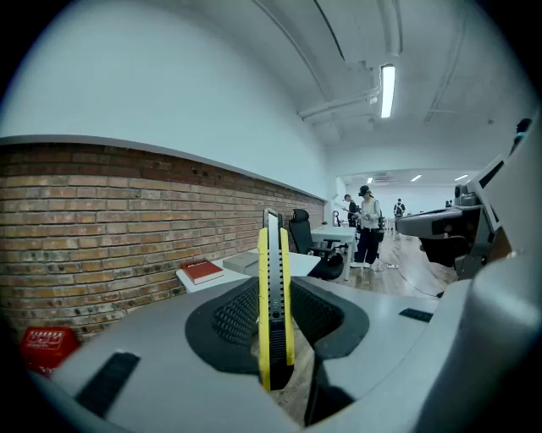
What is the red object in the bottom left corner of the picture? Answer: A red plastic basket or crate
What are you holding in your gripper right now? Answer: Nothing that can be seen
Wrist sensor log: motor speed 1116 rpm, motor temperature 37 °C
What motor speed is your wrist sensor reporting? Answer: The motor speed is 1116 rpm.
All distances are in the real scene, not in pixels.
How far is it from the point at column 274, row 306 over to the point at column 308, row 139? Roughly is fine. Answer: ~2.54m.
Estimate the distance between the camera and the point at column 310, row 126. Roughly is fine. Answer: ~2.21m.
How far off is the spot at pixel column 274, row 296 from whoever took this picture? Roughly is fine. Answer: ~0.10m.
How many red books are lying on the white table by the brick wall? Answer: One
